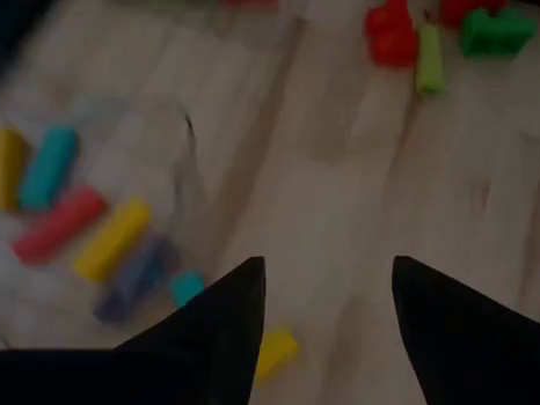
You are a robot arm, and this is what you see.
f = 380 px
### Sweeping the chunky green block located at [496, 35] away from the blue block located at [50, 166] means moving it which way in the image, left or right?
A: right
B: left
A

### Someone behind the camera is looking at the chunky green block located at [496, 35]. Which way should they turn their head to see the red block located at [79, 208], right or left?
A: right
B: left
B

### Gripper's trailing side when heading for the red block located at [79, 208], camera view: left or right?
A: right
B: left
A

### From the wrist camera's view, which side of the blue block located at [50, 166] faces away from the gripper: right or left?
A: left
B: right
A

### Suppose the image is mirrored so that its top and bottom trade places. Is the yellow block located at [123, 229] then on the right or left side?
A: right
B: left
B

